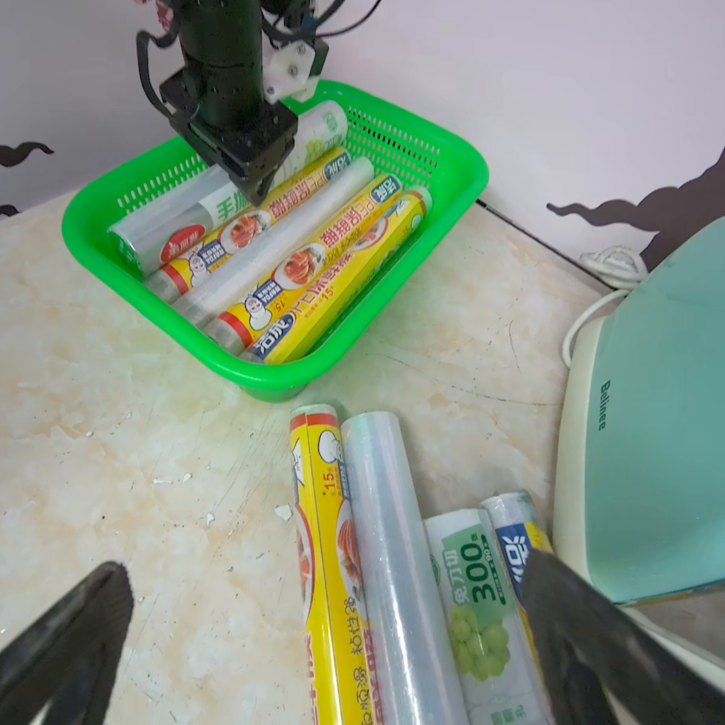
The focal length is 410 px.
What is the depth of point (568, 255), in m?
0.533
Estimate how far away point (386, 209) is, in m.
0.467
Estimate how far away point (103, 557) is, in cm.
28.3
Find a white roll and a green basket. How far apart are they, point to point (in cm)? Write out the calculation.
White roll: at (421, 696), depth ≈ 22.5 cm
Green basket: at (405, 144), depth ≈ 47.8 cm
Difference across the image ≈ 40.6 cm
Depth difference = 47.8 - 22.5 = 25.3 cm
Total distance = sqrt(difference across the image^2 + depth difference^2) = sqrt(40.6^2 + 25.3^2) = 47.8 cm
